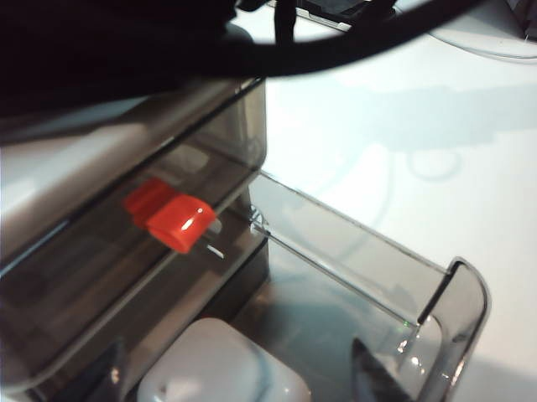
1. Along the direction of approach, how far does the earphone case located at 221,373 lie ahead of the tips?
approx. 1.0 in
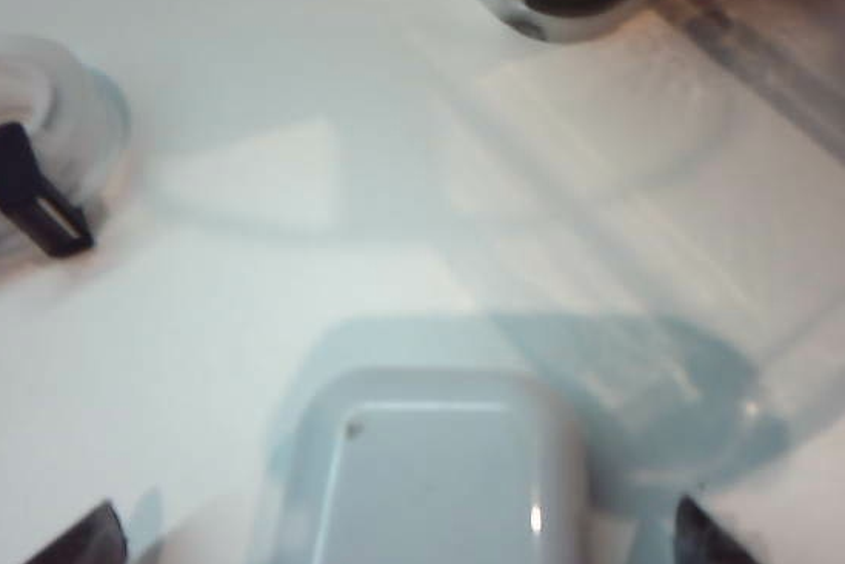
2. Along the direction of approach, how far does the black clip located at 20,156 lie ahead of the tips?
approx. 2.1 in
